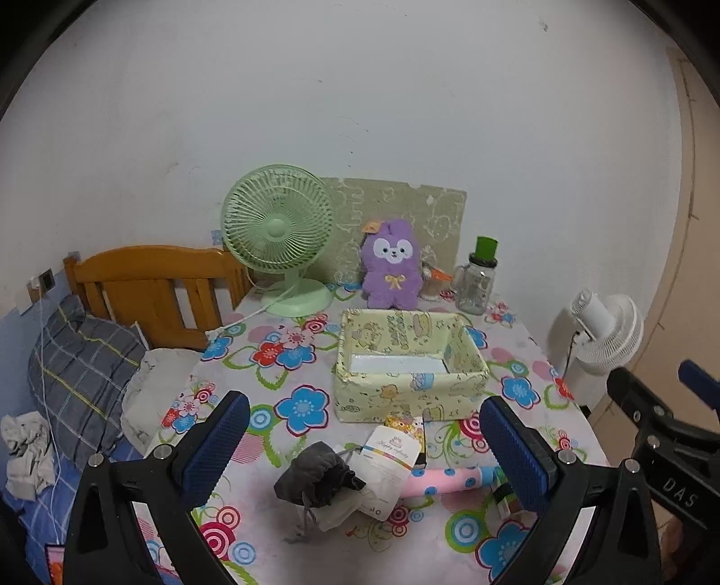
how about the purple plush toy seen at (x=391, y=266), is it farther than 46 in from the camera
No
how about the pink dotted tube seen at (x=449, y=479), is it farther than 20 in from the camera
No
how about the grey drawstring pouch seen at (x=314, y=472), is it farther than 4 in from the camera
Yes
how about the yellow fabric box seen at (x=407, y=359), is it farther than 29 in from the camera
No
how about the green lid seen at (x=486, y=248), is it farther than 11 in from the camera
Yes
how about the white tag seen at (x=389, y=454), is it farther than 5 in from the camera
Yes
